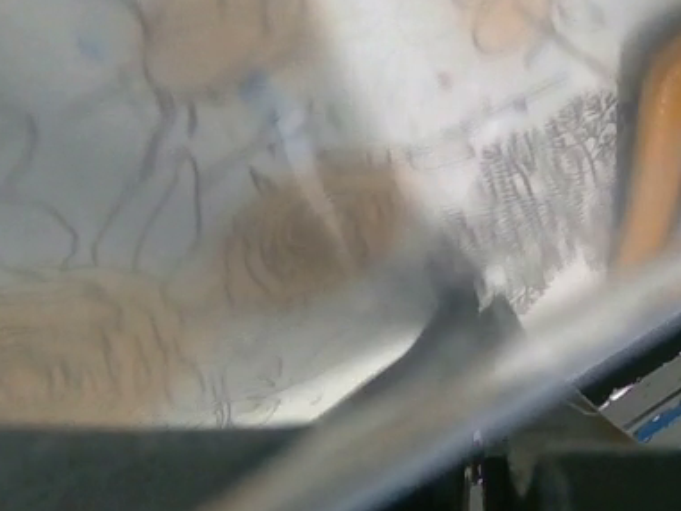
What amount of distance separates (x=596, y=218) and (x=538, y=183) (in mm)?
26

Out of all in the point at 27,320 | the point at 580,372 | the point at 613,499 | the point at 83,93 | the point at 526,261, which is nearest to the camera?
the point at 613,499

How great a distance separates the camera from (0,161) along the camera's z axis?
0.084m

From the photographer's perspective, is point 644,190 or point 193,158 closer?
point 193,158

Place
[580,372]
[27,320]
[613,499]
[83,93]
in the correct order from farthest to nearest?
[580,372], [27,320], [83,93], [613,499]

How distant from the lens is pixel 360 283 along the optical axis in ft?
0.424

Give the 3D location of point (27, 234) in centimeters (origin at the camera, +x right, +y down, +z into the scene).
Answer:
(-3.4, -0.3, 9.3)

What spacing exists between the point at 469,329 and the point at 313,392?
0.043 meters

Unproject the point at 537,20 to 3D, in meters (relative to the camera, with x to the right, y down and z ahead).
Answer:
(0.027, -0.032, 0.101)

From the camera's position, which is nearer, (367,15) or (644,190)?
(367,15)

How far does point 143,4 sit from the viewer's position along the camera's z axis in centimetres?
7.7

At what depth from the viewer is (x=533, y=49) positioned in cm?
10.5

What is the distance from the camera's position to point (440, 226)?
12.7cm

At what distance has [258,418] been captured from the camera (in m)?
0.147

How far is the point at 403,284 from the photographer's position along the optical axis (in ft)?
0.445

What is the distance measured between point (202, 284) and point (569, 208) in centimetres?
7.0

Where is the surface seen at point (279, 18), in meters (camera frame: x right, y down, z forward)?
(-0.006, -0.026, 0.085)

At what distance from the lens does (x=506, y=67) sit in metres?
0.106

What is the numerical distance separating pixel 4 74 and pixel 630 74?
0.296ft

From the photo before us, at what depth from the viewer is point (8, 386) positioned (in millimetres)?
110

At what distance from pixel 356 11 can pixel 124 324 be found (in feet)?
0.174

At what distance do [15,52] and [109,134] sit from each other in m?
0.014

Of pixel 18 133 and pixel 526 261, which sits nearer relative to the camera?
pixel 18 133
